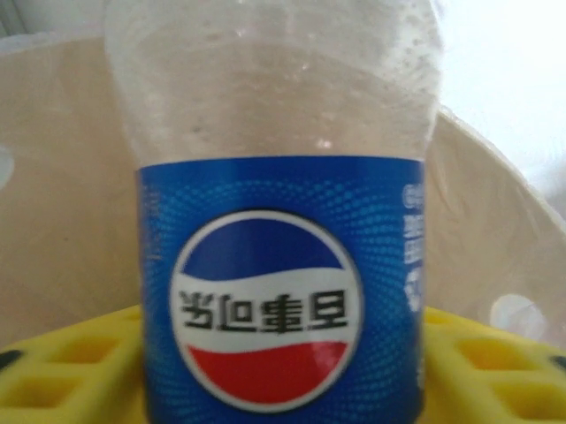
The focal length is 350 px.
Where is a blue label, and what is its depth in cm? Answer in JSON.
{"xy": [281, 262], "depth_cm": 5.7}
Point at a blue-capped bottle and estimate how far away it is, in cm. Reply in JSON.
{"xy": [309, 258], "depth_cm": 5.7}
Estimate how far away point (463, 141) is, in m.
0.158
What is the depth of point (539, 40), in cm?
21.6
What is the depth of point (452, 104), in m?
0.264
